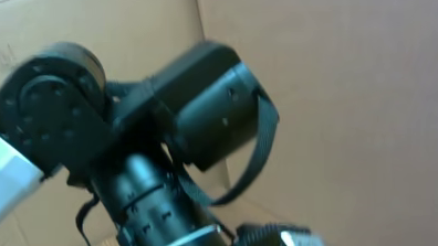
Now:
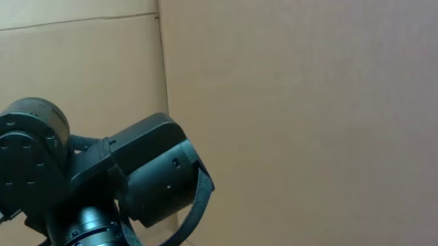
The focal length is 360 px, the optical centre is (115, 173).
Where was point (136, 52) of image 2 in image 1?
out of view
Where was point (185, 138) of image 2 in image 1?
[239, 62]
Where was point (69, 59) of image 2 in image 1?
[97, 15]
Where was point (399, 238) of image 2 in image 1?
out of view
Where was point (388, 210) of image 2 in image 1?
out of view
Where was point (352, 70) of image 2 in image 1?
out of view
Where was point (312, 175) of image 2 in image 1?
[383, 106]
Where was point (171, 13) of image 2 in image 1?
out of view
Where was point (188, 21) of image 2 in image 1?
out of view
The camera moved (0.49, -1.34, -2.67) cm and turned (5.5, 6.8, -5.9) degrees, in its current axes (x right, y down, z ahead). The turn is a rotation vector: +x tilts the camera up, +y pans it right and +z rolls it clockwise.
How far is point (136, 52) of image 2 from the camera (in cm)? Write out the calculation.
In image 1: out of view, so can't triangulate
Depth by eye ≈ 101.4 cm
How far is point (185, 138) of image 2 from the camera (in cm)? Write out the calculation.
In image 1: (239, 62)
Lens distortion: small
Without the rotation = (239, 62) rotated by (-5.5, -6.8, 5.9) degrees = (199, 112)
Parallax in y = 112 − 138 = -26 px
Pixels from centre = 112 − 173 = -61 px
Depth = (focal length × move down − pixels from centre × move ahead) / parallax = (360 × (-1.34) − (-61) × (-2.67)) / (-26) = (-482.4 − 162.87) / (-26) = -645.27 / (-26) = 24.8 cm
